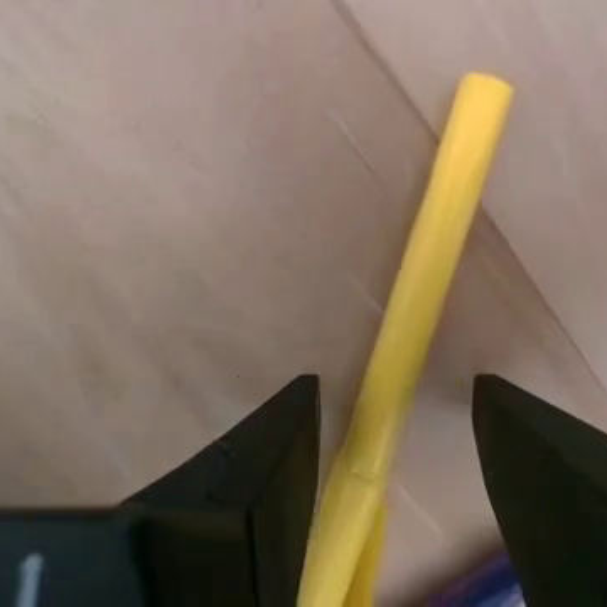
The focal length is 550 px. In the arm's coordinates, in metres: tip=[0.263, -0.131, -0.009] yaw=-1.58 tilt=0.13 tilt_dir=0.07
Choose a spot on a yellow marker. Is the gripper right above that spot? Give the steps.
Yellow marker: pixel (418, 277)
Spot straight below the gripper: (402, 404)
Offset right in the image ≈ 0.003 m
Offset up in the image ≈ 0.027 m
Image right, in the arm's axes = (cos(yaw), sin(yaw)) = (cos(-1.58), sin(-1.58)) = (-0.009, -1.000)
Image up, in the arm's axes = (-sin(yaw), cos(yaw)) = (1.000, -0.009)
Move = offset right · image right + offset up · image up = 0.003 · (-0.009, -1.000) + 0.027 · (1.000, -0.009) = (0.027, -0.003) m
Target = tip + move = (0.263, -0.131) + (0.027, -0.003) = (0.290, -0.134) m
Length of the move = √(0.027² + (-0.003)²) = 0.027 m
Lined up (within 0.02 m)? 0.027 ≥ 0.02, so no
